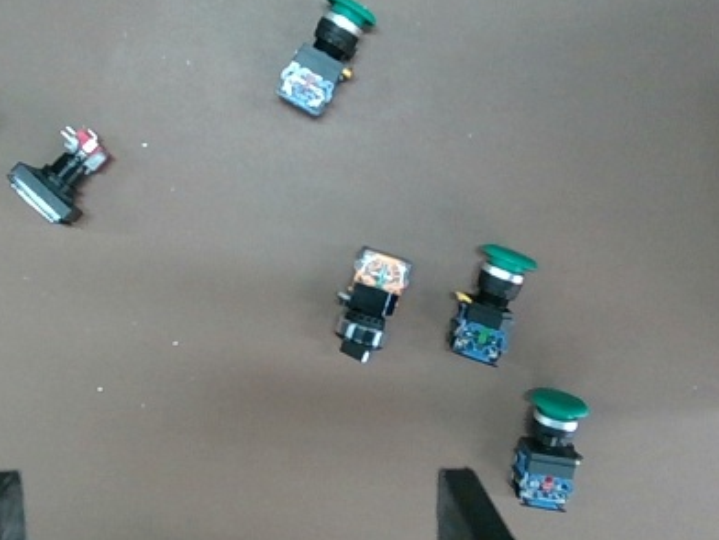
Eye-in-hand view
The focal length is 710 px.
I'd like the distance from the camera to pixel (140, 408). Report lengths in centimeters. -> Approx. 51.7 cm
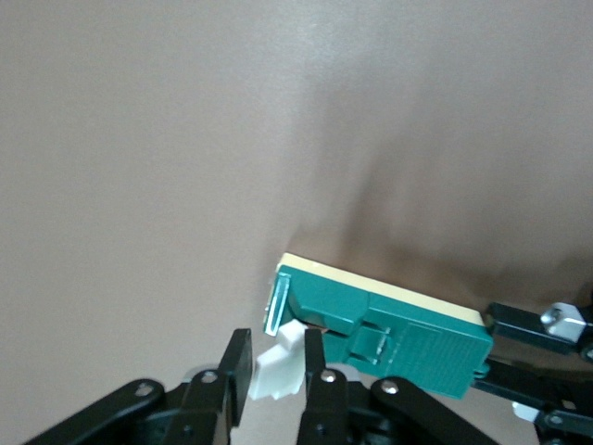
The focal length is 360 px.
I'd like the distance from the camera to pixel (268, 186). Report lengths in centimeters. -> Approx. 20.5 cm
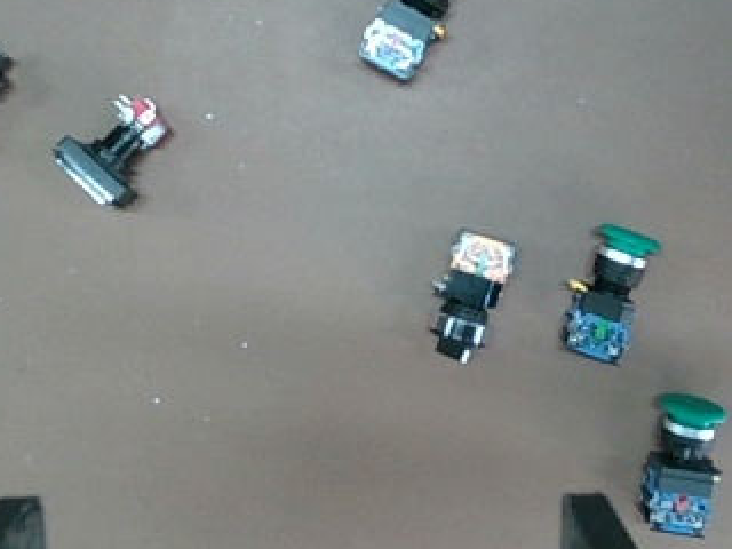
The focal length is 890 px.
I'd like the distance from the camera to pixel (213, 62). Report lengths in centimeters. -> Approx. 54.5 cm
